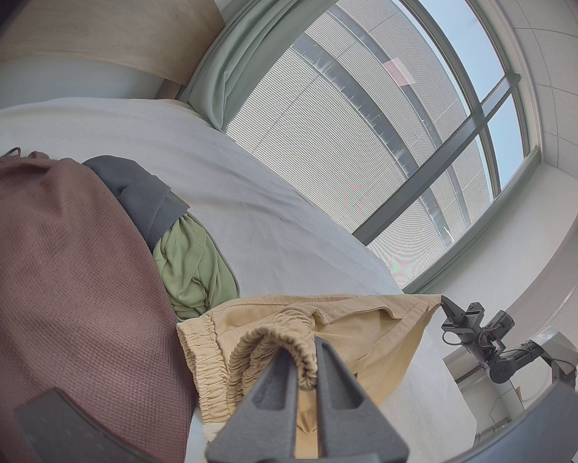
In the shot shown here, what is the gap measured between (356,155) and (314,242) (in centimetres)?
88.7

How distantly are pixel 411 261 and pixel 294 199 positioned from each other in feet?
4.922

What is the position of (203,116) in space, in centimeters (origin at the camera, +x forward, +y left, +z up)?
(79.8, 43.5, 58.4)

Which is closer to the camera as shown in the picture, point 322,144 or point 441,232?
point 322,144

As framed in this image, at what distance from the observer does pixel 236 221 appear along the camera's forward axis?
0.363 metres

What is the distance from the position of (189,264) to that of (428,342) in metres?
1.160

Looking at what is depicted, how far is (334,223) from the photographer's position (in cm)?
115.3

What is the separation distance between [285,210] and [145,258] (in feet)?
1.700

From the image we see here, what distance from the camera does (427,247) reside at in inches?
60.56

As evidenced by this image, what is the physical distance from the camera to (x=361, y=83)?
92.9cm

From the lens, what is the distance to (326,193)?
129.9 centimetres

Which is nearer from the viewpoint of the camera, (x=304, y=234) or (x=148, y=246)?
(x=148, y=246)

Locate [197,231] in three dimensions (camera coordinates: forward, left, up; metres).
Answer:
(0.221, 0.117, 0.001)

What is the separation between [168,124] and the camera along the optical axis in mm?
457

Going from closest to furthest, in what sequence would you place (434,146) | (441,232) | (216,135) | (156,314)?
(156,314) → (216,135) → (434,146) → (441,232)

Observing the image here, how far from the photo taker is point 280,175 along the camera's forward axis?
3.893 ft

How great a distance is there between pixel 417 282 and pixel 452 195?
3.202ft

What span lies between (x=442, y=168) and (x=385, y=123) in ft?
1.940

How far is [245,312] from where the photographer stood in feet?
0.629

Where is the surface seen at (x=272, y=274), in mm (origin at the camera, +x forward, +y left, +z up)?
(317, 31, -77)

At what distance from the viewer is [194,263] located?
18.3 cm

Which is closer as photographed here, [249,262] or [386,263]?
[249,262]

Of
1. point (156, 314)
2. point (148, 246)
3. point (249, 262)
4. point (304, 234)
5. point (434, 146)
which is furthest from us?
point (434, 146)
